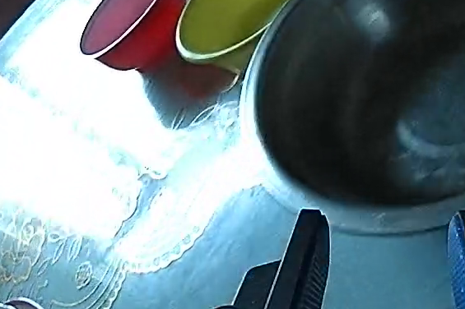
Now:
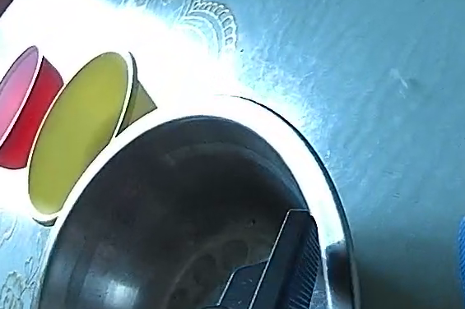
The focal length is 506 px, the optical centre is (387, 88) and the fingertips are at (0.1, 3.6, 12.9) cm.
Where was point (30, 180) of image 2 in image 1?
[183, 38]
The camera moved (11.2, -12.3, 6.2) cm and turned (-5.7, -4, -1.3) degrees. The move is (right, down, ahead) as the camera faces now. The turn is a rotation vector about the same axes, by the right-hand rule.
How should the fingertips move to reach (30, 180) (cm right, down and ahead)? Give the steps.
Same point in image 1: (183, 38)
Lens distortion: too large to triangulate
Depth by eye: about 25.9 cm
Right of the camera: about -22.7 cm
Down from the camera: about 5.8 cm
Offset = (right, down, depth) - fingertips = (-22.7, 5.8, 25.9) - (0.1, 3.6, 12.9) = (-22.8, 2.2, 13.0) cm
Would closing now pinch that exact spot? no
